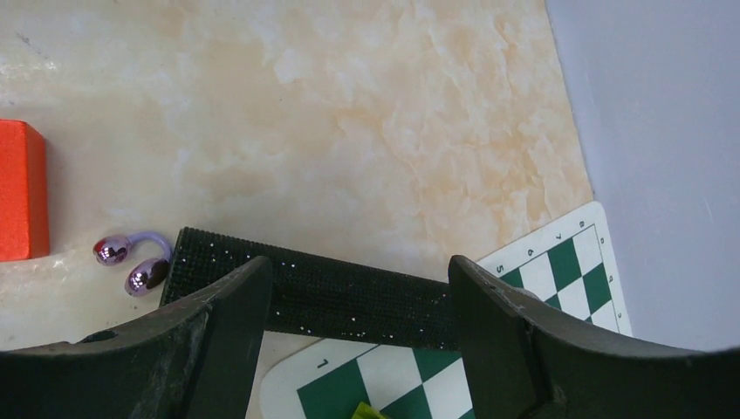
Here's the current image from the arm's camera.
### Is the red block located at the right of the gripper, in this picture?
No

### L/R offset to the small glossy purple earbud from the tips? Answer in a sentence.
Measured left/right from the fingertips, the small glossy purple earbud sits 0.104 m left.

### Looking down the gripper's axis, how far ahead of the tips is the small glossy purple earbud? Answer in a sentence.
To be level with the small glossy purple earbud, the gripper must still advance 0.009 m.

